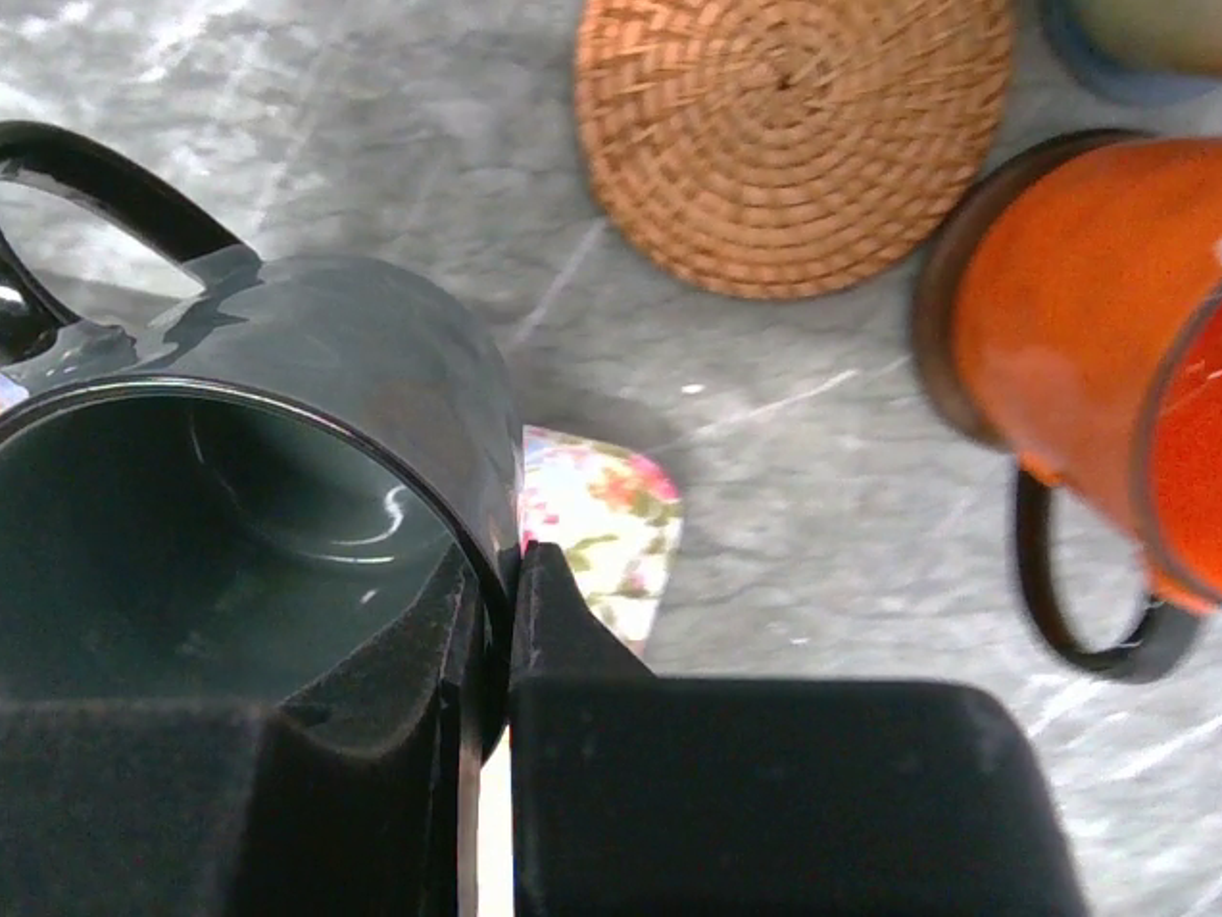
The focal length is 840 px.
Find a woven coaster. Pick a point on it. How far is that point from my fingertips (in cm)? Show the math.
Where the fingertips would meet: pixel (511, 556), depth ≈ 14.9 cm
Woven coaster: pixel (790, 114), depth ≈ 20.6 cm
Forward = object depth - fingertip depth = 20.6 - 14.9 = 5.7 cm
Right of the fingertips ≈ 6.7 cm
Down from the fingertips ≈ -10.2 cm
Total distance = √(forward² + right² + down²) = √(5.7² + 6.7² + (-10.2)²) = 13.5 cm
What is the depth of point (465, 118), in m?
0.208
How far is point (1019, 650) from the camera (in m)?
0.278
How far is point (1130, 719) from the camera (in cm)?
29.2
